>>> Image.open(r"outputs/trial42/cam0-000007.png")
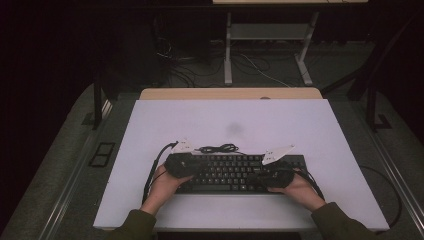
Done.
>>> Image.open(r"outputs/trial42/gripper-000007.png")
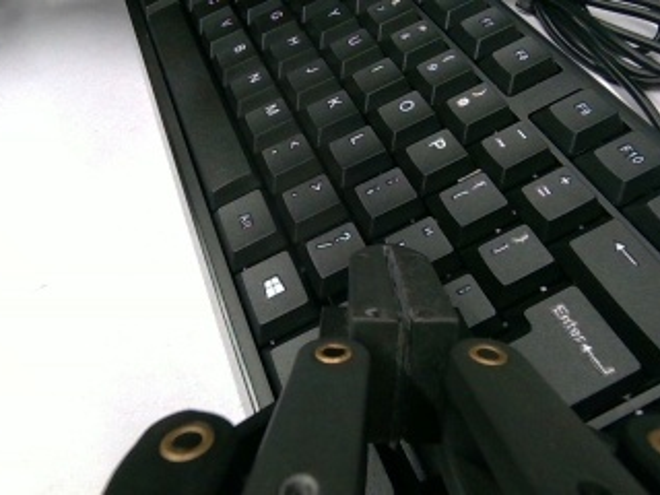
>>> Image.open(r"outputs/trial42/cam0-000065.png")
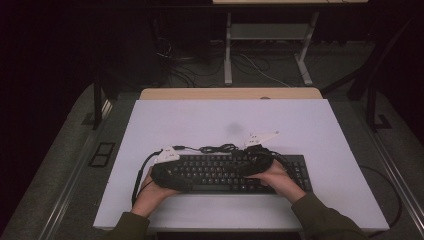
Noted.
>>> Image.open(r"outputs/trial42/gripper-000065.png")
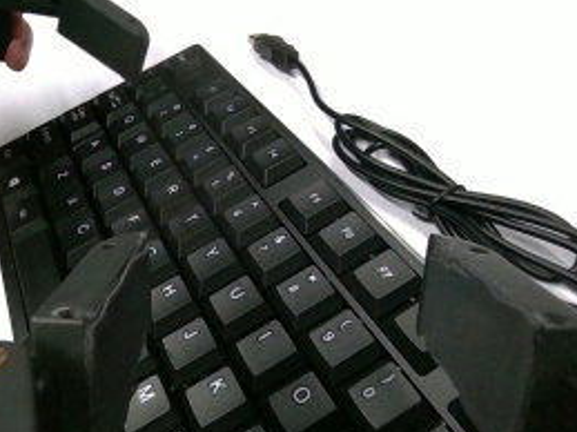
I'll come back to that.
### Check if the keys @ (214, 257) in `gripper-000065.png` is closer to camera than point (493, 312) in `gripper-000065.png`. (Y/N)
N

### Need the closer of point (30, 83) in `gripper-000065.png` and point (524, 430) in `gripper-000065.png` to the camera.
point (524, 430) in `gripper-000065.png`

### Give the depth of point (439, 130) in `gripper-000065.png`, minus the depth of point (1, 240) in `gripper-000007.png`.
4.3 cm

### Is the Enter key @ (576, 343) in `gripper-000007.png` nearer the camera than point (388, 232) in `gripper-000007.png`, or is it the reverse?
the Enter key @ (576, 343) in `gripper-000007.png`

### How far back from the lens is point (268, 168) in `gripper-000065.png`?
18.3 cm

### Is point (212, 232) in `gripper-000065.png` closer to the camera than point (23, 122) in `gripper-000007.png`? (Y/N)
Y

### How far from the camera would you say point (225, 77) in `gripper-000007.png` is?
16.5 cm

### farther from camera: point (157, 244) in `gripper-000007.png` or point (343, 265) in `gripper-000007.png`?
point (157, 244) in `gripper-000007.png`

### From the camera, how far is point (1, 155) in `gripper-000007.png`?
19.6 cm

